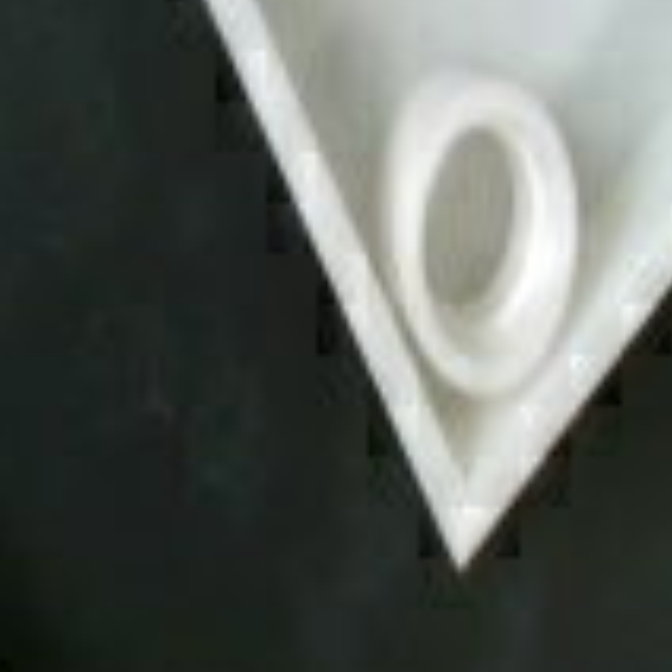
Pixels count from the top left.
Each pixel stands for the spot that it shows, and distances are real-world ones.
Measure how far point 586,250 and point 504,129 are from each other. Reply in plain English.
approx 1.2 inches

Quick one: depth of point 275,383? Reply in plain English.
Close to 8.1 inches.

At what distance from the camera does point 47,332 appear? Reply in plain English.
Roughly 7.8 inches from the viewpoint.

Based on this photo, what's the distance between point 47,332 and point 212,148? Reply in plain English.
Roughly 1.5 inches.

